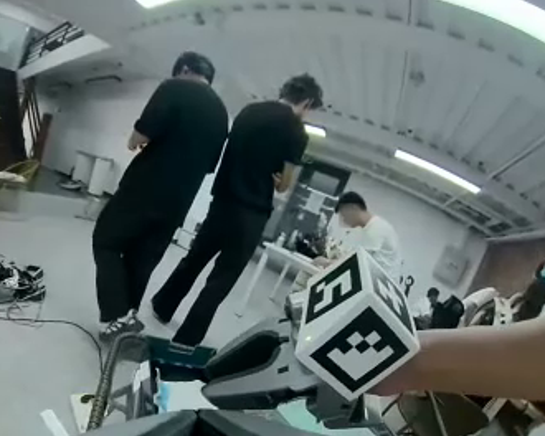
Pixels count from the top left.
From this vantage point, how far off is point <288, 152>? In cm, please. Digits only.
137.7
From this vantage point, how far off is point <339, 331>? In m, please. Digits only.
0.153
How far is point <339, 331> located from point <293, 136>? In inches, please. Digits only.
51.0
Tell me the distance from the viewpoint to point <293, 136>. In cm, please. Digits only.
135.2
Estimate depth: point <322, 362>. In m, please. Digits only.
0.155
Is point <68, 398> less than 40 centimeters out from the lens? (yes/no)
no
